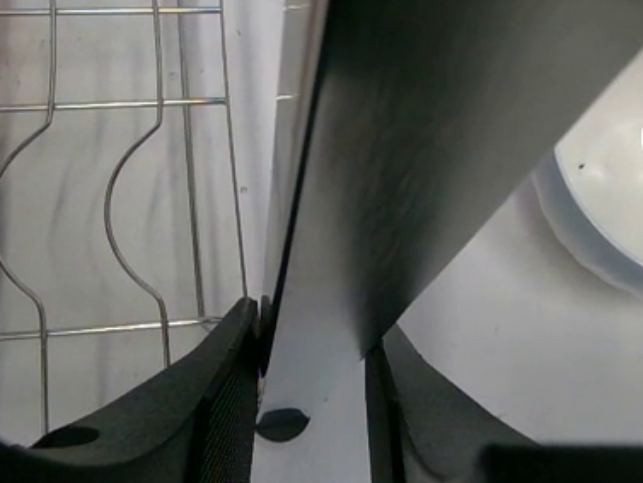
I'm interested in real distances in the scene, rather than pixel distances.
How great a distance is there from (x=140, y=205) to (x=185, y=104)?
0.051 m

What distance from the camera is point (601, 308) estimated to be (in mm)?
290

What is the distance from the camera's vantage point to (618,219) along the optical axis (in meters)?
0.299

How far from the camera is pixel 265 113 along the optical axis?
30.3 centimetres

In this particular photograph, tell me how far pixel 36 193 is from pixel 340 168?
0.245m

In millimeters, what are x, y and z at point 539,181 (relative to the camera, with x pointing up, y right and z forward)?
(23, 85, 258)

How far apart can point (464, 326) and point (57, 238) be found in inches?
6.75

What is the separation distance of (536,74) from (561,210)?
20.9 centimetres

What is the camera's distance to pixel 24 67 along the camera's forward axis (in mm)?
293

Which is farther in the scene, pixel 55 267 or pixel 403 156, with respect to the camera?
pixel 55 267

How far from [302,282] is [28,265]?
0.211 metres

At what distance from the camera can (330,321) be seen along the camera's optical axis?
4.13 inches

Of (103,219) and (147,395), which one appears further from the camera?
(103,219)

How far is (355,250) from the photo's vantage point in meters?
0.079

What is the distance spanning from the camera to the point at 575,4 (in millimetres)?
44

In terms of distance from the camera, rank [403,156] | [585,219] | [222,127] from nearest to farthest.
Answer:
1. [403,156]
2. [585,219]
3. [222,127]

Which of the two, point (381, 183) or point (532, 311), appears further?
point (532, 311)

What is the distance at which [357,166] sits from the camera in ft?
0.202

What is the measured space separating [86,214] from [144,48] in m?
0.083

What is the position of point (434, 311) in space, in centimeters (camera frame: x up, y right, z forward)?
(-3.0, 4.8, 28.2)

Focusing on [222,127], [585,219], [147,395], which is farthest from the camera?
[222,127]

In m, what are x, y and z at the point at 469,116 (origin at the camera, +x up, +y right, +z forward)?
(0.010, 0.012, 0.055)

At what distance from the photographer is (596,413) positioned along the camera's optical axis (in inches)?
10.85
